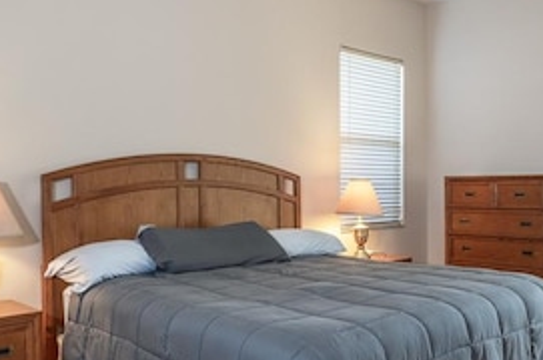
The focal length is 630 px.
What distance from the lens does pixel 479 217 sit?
195 inches

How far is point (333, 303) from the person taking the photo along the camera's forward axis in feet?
8.45

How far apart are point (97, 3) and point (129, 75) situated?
0.45m

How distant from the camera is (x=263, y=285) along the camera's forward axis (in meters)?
3.01

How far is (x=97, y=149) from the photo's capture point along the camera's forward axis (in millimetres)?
3729

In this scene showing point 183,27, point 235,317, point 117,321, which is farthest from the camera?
point 183,27

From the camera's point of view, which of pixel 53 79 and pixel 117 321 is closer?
pixel 117 321

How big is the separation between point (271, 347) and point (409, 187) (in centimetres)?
397

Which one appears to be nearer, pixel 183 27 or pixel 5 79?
pixel 5 79

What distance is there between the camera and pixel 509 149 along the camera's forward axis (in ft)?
17.5

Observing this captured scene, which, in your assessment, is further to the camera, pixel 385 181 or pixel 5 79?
pixel 385 181

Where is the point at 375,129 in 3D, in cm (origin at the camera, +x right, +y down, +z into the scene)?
(93, -45, 553)

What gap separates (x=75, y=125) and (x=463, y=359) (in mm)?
2447

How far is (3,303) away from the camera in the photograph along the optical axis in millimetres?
3102

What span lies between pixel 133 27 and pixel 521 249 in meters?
3.23

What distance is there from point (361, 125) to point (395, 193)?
0.76 meters

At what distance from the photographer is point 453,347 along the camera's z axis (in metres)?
2.40

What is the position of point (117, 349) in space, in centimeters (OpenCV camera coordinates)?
(-67, 74, 276)

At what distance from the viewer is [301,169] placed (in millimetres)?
4846

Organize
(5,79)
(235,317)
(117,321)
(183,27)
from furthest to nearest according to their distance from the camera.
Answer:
(183,27)
(5,79)
(117,321)
(235,317)

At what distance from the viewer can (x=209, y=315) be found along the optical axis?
7.86 feet

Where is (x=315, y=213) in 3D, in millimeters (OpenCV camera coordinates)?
(355, 263, 4951)

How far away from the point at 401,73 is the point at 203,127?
2328 mm
